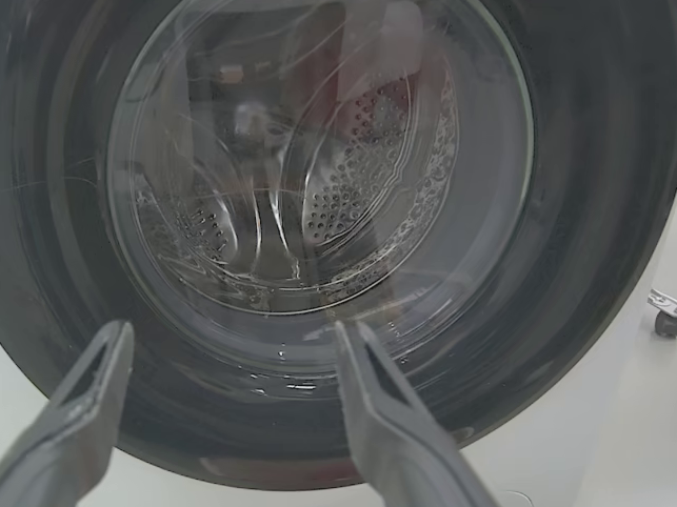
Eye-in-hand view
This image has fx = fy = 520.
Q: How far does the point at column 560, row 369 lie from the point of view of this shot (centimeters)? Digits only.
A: 45.8
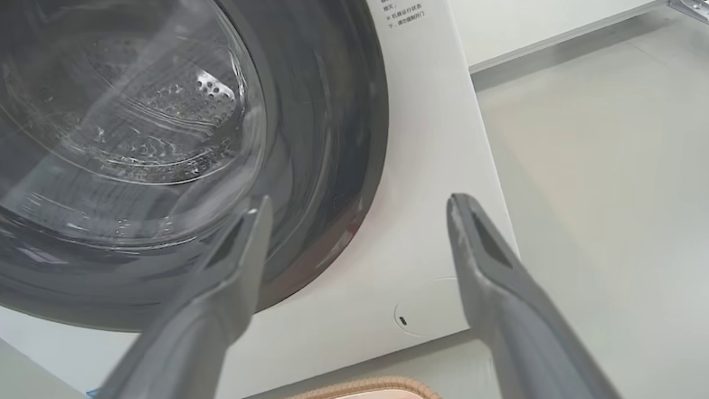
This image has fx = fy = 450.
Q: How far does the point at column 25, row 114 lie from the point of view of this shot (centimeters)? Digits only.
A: 39.5
